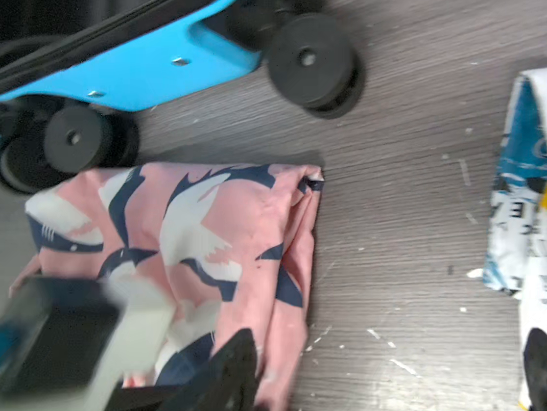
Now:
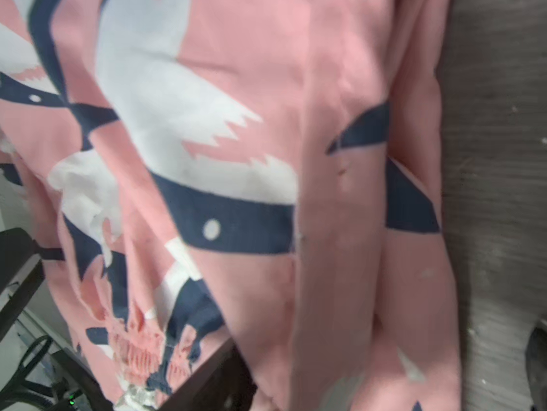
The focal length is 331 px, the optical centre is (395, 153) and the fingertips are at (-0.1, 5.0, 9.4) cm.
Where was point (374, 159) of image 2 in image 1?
[273, 264]
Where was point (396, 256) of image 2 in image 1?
[277, 313]
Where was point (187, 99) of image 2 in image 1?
[201, 240]
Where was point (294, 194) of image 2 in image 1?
[238, 276]
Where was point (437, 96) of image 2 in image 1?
[311, 241]
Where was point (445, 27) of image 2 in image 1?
[316, 214]
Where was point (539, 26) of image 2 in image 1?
[358, 206]
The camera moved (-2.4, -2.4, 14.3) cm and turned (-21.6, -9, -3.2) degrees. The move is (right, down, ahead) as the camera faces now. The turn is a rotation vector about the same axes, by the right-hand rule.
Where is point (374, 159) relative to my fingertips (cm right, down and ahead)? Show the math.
In image 1: (273, 264)
Lens distortion: small, but non-square pixels can throw off triangulation
Depth by eye: about 7.5 cm
Right of the camera = (x - centre x) * depth / focal length = (374 - 395) * 7.5 / 331 = -0.5 cm
Down from the camera = (y - centre y) * depth / focal length = (159 - 153) * 7.5 / 331 = 0.1 cm
From the fingertips = (right, down, depth) - fingertips = (-0.5, 0.1, 7.5) - (-0.1, 5.0, 9.4) = (-0.4, -4.9, -1.9) cm
Would closing now pinch that exact spot? no
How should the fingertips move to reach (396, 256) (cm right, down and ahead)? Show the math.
In image 1: (277, 313)
Lens distortion: small, but non-square pixels can throw off triangulation
Depth by eye: about 9.0 cm
Right of the camera: about 0.1 cm
Down from the camera: about 2.6 cm
From the fingertips = (right, down, depth) - fingertips = (0.1, 2.6, 9.0) - (-0.1, 5.0, 9.4) = (0.2, -2.4, -0.4) cm
Would closing now pinch that exact spot? no
